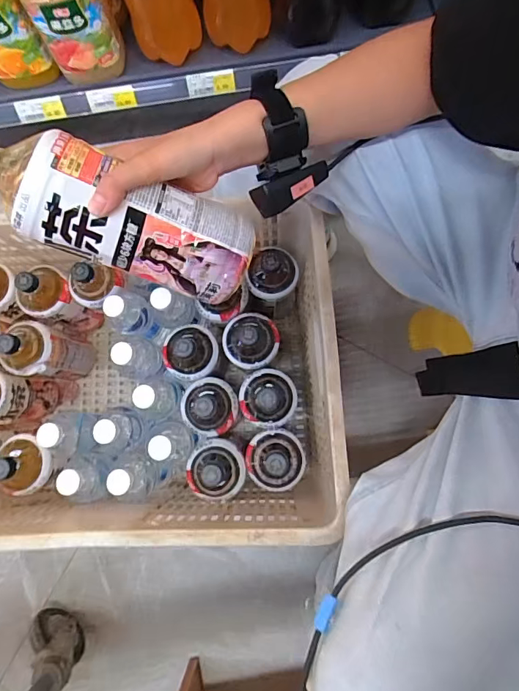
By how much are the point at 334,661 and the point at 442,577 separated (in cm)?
10.1

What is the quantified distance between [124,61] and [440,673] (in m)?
0.908

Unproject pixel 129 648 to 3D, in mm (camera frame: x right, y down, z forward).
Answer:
(-220, 504, 795)

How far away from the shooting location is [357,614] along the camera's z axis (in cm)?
35.8

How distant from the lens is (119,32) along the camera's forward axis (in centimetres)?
72.0

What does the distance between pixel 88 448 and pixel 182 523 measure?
232 millimetres

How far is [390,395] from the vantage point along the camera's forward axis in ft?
2.740

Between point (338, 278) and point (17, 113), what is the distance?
66.1cm

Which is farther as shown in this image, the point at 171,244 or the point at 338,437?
the point at 338,437

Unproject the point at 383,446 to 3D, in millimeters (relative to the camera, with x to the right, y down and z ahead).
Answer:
(221, 173, 814)

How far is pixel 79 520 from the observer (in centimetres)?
54.8

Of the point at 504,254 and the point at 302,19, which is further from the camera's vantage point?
the point at 302,19

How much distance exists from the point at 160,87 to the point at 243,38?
16.7cm

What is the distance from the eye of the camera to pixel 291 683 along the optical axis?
31.72 inches

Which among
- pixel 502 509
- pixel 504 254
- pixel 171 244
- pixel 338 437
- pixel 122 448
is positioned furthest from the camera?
pixel 122 448

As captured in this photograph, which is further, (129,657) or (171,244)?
(129,657)

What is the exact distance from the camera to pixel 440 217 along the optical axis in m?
0.437

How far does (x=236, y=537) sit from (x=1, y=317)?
532 mm

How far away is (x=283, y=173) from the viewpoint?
1.212 feet

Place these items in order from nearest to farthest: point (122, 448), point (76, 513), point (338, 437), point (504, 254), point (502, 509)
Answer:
point (502, 509) → point (504, 254) → point (338, 437) → point (76, 513) → point (122, 448)

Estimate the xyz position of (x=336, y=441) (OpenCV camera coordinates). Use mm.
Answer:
(88, 105, 518)

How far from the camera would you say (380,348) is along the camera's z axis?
2.796ft

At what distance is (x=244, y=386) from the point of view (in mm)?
662
